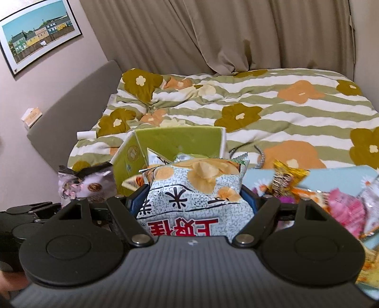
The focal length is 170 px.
The estimated depth of the grey-white chip bag at x=196, y=190 from the camera is 10.6 cm.
A straight line from the point at x=326, y=87 to the pale-blue table at x=319, y=175 would be 78.7 cm long.
Between the grey-white chip bag at x=196, y=190 and the point at x=205, y=123, the distance is 82.0 cm.
The distance separating the point at x=179, y=63 and the point at x=126, y=10 is roughly 70.4 cm.
